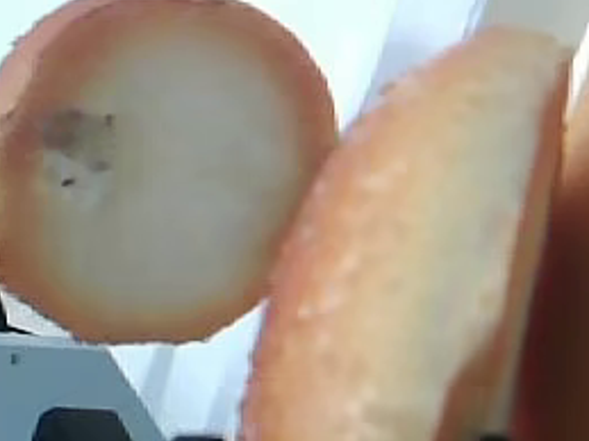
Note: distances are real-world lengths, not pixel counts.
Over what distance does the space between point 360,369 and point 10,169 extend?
178 mm

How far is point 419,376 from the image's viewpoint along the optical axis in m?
0.10

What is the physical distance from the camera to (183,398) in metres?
0.38

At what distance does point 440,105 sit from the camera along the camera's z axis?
10.9cm

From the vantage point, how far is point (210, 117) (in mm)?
276

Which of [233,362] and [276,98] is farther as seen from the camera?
[233,362]

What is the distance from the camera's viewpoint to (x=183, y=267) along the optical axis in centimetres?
28.4

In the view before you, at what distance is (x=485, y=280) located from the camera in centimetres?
10.0

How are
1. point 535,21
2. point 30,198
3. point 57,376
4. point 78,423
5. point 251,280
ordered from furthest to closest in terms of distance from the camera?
point 57,376 > point 78,423 > point 251,280 > point 30,198 > point 535,21

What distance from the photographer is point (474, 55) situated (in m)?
0.12

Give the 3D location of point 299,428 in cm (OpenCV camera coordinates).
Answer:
(0.0, 1.9, 10.0)

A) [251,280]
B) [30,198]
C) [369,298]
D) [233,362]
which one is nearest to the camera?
[369,298]

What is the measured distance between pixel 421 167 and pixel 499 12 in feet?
0.47

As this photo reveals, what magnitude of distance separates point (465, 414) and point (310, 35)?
0.24m

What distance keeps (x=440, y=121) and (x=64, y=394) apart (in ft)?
2.59

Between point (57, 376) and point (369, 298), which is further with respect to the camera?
point (57, 376)

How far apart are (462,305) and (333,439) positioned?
17 millimetres

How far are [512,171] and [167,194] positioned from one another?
179mm

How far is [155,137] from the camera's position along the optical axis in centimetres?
27.1

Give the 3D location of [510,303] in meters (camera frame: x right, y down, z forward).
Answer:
(0.021, 0.008, 0.104)

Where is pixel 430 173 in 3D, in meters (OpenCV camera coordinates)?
(0.013, -0.004, 0.104)

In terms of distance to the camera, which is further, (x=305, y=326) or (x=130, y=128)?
(x=130, y=128)

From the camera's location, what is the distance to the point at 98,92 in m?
0.26
